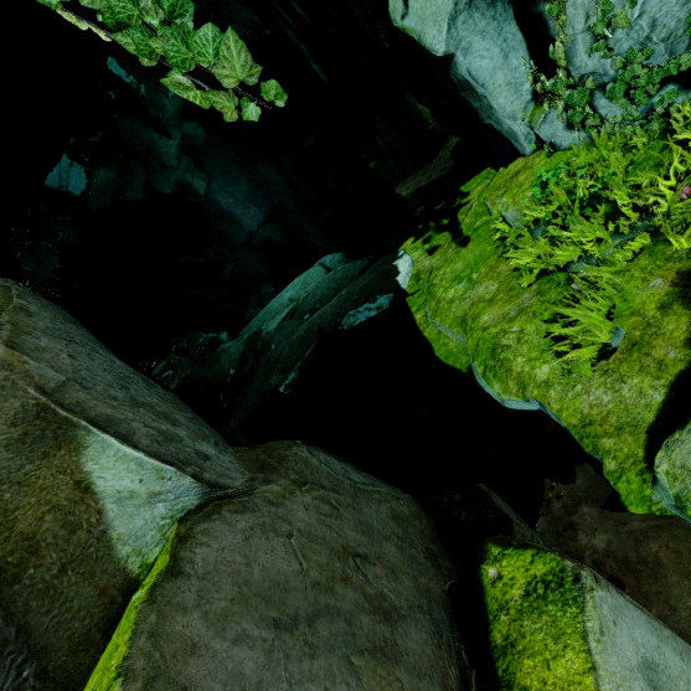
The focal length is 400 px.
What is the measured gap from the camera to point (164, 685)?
111 centimetres

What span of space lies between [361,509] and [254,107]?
7.92 ft

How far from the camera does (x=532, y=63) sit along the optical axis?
15.9 ft

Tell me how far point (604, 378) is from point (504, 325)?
1.54 meters

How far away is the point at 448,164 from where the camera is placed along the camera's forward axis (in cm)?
3059

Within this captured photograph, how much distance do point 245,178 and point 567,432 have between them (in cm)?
2180

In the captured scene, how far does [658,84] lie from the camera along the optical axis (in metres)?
4.13

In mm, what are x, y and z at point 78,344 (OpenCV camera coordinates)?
(-1651, -6, 2380)

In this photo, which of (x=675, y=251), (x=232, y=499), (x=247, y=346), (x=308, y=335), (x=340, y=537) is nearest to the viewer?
(x=232, y=499)

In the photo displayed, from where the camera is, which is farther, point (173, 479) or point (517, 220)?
point (517, 220)

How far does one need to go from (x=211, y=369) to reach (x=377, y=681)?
543 inches

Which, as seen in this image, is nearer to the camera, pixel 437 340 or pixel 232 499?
pixel 232 499

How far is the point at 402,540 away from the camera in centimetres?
269

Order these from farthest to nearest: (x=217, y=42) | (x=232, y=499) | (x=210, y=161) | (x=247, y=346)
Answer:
(x=210, y=161)
(x=247, y=346)
(x=232, y=499)
(x=217, y=42)

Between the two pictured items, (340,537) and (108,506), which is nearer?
(108,506)

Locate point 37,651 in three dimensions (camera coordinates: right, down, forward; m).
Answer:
(-1.15, 1.14, 1.42)

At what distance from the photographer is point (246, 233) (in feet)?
76.6

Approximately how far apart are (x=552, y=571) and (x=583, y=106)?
5.01m

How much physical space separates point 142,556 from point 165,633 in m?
0.51

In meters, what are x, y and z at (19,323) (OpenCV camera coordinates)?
(-1.81, -0.12, 2.13)

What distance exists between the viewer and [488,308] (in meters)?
5.46

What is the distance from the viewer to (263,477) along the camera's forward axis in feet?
7.85

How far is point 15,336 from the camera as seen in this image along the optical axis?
1.96 meters
